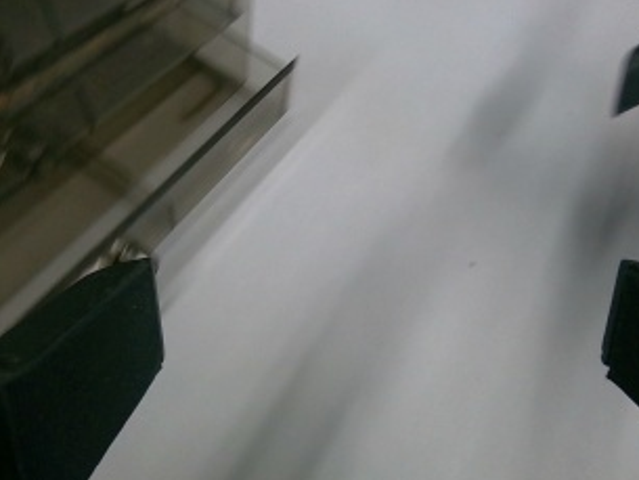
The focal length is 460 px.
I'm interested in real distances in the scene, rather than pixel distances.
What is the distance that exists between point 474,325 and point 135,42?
0.159 metres

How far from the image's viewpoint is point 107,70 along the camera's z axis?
138mm

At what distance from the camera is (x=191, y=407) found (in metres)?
0.152

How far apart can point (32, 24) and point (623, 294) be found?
13.9 centimetres

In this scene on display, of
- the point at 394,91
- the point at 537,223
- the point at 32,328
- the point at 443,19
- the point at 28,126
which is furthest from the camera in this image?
the point at 443,19

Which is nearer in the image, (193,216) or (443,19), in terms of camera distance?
(193,216)

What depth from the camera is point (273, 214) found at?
0.190m

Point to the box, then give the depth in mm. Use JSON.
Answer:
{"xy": [55, 128], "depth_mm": 133}

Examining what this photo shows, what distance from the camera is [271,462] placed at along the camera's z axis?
14.9cm

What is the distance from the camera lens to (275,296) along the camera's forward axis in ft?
0.572

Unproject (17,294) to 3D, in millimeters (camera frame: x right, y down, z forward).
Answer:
(-102, 18, 158)

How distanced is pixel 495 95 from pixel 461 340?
5.66 inches

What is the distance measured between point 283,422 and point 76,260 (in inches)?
3.68

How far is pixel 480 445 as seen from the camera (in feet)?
0.535

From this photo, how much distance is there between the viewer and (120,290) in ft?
0.246

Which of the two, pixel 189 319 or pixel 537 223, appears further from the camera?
pixel 537 223

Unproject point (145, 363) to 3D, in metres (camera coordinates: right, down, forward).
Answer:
(-0.031, 0.022, 0.082)

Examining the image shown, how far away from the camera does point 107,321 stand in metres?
0.071
